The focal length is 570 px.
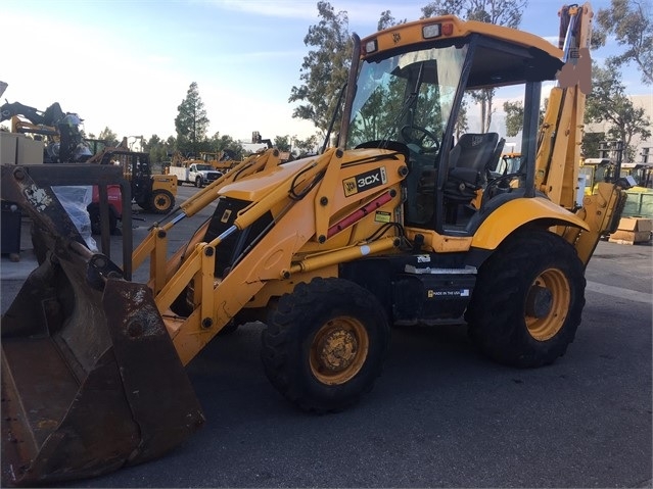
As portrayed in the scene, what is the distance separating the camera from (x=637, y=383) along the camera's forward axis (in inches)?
193

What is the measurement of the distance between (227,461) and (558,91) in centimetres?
480

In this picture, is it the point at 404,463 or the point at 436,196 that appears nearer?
the point at 404,463

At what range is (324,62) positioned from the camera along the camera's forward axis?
1582 inches

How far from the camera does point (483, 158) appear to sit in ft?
17.3

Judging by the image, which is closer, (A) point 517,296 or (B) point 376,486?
(B) point 376,486

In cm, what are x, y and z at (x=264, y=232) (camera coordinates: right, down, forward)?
(-44, -9, 407)

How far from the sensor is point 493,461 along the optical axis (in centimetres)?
348

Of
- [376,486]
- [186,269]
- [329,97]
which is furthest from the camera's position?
[329,97]

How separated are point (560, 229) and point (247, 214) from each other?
373cm

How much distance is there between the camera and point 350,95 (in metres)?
5.30

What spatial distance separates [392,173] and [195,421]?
2.45 meters

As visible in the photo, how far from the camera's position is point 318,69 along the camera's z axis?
4066 cm

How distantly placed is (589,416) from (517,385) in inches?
25.4

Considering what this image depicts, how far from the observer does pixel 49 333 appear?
441 cm

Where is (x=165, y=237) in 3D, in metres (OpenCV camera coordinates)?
(-1.28, -0.06, 4.53)

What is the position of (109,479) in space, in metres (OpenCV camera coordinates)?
(-1.16, 1.26, 3.07)

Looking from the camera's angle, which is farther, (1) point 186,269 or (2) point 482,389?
(2) point 482,389

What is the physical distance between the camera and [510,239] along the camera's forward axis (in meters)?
5.10

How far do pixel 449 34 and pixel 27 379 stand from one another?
13.1ft

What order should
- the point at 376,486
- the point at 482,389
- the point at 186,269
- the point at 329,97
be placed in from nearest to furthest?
the point at 376,486 < the point at 186,269 < the point at 482,389 < the point at 329,97

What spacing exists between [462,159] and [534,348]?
71.1 inches

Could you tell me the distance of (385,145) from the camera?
5.04m
